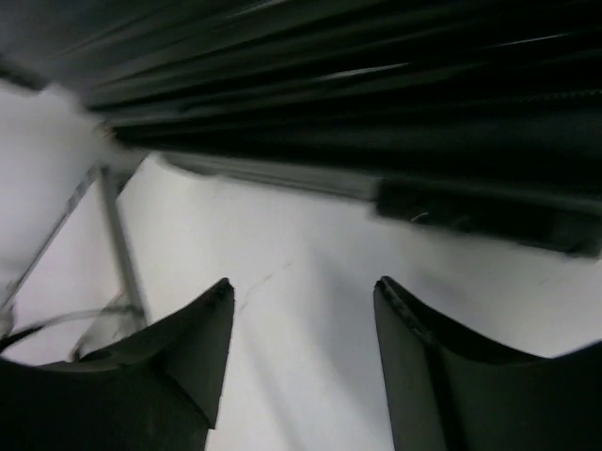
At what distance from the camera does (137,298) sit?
1.299ft

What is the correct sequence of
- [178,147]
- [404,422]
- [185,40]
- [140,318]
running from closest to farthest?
[404,422], [185,40], [178,147], [140,318]

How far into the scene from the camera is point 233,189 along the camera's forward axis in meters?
0.35

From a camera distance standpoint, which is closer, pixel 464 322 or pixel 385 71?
pixel 385 71

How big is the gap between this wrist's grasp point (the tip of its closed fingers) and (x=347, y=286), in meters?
0.11

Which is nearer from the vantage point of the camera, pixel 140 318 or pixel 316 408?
pixel 316 408

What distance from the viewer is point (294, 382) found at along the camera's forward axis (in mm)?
256

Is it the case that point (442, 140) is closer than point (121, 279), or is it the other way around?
point (442, 140)

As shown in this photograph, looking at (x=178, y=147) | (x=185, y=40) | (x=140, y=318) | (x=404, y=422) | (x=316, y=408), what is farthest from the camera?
(x=140, y=318)

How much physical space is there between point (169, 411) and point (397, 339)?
0.06m

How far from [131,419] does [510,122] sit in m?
0.12

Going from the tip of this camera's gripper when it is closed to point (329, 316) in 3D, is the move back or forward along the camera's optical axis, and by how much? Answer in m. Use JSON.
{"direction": "forward", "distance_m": 0.103}

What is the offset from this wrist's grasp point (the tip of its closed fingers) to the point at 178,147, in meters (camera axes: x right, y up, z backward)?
(-0.065, 0.066, -0.046)

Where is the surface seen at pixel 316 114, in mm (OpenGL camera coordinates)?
(4, 43, -141)

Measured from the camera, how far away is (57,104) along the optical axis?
487 mm

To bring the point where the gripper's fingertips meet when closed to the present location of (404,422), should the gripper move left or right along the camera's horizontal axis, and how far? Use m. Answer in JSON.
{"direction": "right", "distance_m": 0.029}

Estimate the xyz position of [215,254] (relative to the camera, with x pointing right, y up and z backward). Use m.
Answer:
(-0.082, -0.024, -0.340)

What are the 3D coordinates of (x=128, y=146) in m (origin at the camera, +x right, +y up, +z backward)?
(-0.107, 0.049, -0.221)

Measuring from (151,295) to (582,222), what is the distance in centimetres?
37.5

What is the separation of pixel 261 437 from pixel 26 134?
1.651 ft

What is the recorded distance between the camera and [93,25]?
0.14m

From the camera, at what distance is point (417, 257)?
224mm

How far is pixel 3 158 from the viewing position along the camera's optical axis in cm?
50.6

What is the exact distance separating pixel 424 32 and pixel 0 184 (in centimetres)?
64.1

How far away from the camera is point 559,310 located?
0.18 metres

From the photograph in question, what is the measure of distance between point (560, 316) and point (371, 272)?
0.341 feet

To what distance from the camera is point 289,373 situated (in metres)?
0.26
